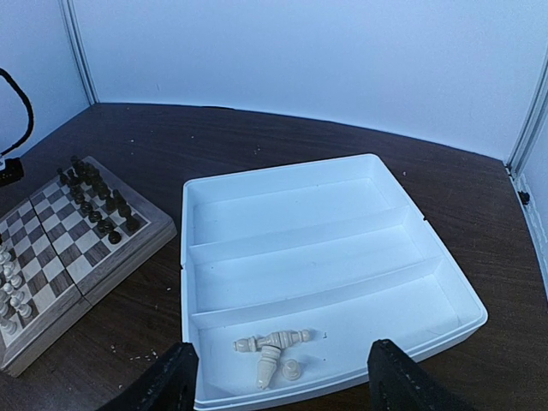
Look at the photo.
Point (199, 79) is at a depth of 63.4 centimeters.
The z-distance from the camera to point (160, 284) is 29.7 centimeters.
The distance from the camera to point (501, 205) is 37.2 centimeters.
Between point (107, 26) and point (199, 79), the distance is 34.2 centimeters.
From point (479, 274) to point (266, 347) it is 26.3 centimeters.
